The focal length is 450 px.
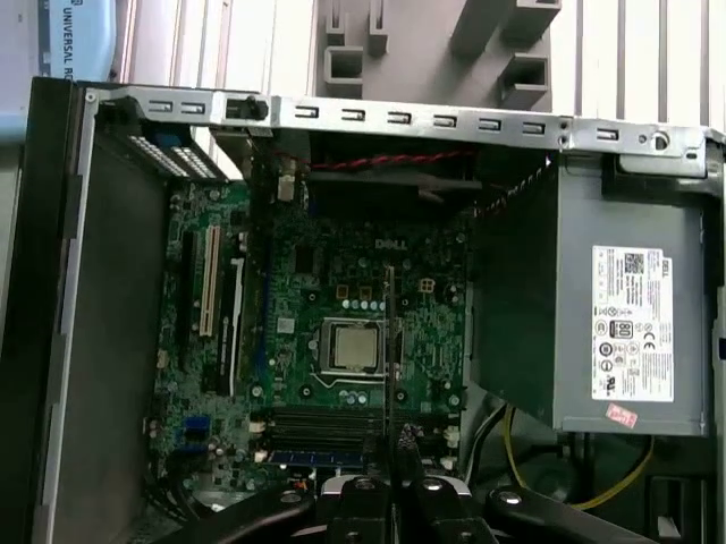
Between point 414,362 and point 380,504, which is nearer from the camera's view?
point 380,504

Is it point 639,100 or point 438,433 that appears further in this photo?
point 639,100

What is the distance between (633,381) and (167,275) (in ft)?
1.072

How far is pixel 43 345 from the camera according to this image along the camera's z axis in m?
0.202

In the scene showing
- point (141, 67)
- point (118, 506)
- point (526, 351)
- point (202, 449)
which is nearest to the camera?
point (526, 351)

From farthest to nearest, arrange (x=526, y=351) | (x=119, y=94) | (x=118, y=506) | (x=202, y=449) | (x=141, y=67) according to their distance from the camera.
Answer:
(x=141, y=67)
(x=202, y=449)
(x=118, y=506)
(x=526, y=351)
(x=119, y=94)

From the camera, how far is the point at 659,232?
0.759 feet

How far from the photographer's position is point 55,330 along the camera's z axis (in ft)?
0.674

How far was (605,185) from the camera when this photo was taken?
0.230 meters

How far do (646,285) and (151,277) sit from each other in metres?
0.329

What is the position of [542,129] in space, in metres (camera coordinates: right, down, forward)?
(0.089, -0.073, 0.218)

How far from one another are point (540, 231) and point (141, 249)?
0.892ft

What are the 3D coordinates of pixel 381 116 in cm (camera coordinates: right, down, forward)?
(1.0, -7.7, 21.4)

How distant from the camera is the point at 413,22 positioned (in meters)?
0.391

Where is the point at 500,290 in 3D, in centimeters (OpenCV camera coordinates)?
(9.7, 0.9, 31.2)

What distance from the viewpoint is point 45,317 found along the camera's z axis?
203mm

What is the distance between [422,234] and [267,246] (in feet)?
0.413

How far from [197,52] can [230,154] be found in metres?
0.163

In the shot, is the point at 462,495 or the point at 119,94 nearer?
the point at 462,495

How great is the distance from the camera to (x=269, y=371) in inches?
14.08

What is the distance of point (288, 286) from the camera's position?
364mm

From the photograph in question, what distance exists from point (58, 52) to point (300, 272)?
0.831 feet

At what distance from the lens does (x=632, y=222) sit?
231 mm
